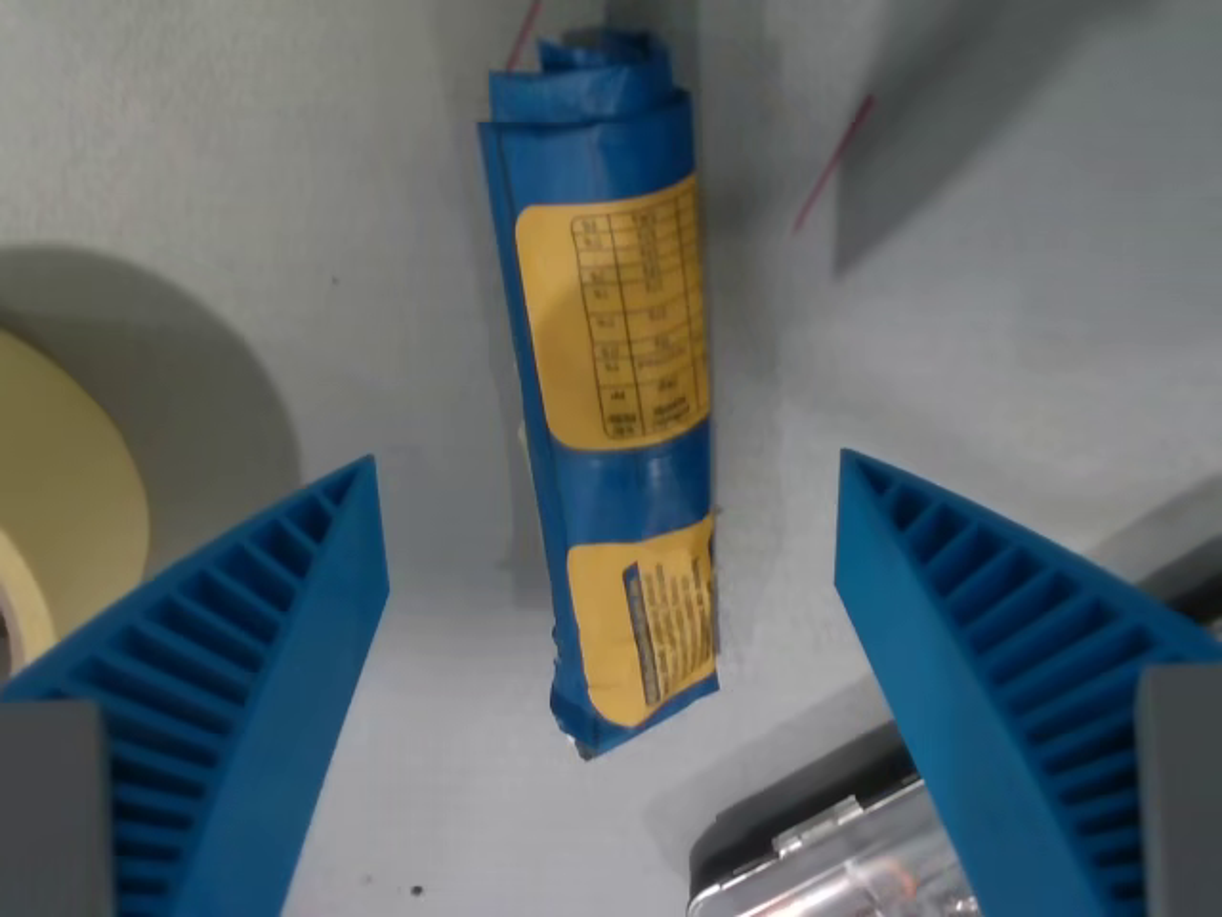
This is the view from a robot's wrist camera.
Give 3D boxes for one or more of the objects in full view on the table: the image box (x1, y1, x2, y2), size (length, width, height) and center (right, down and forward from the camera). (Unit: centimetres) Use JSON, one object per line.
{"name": "blue wrapped package", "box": [479, 31, 718, 755], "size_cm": [14.8, 3.8, 3.1], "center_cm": [0.1, -0.8, 24.0]}

